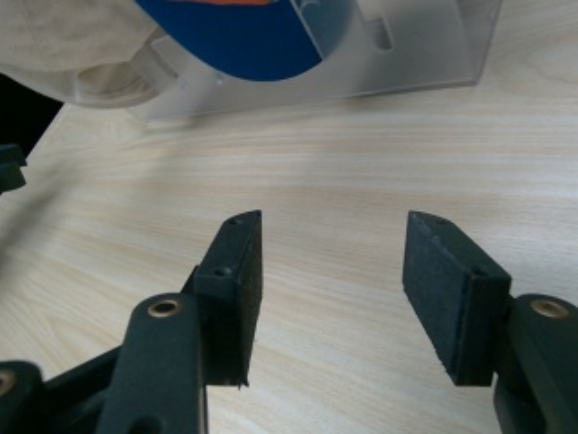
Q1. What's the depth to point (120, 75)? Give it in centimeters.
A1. 26.9 cm.

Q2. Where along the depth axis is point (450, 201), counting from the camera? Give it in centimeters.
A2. 15.5 cm.

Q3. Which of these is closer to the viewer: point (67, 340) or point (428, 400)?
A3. Point (428, 400).

